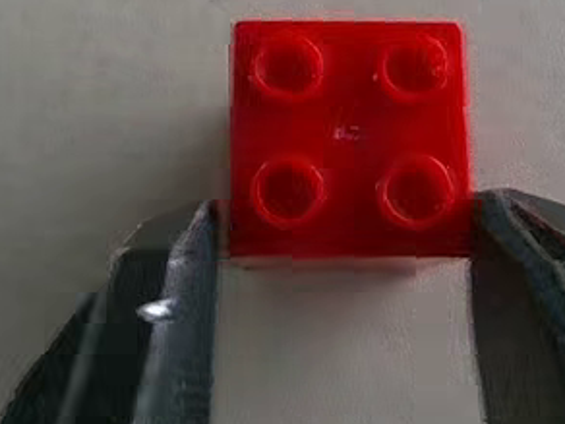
- nearest pick (the cube near (351, 132), the spot at (519, 6)): the cube near (351, 132)
- nearest pick (the spot at (382, 277), the spot at (459, 91)): the spot at (459, 91)
- camera-to-spot at (293, 140) distance: 0.096 metres
- the spot at (283, 212) depth from viewpoint: 0.095 metres
- estimated 3D distance, the spot at (283, 212) to the cube near (351, 132): 0.013 metres
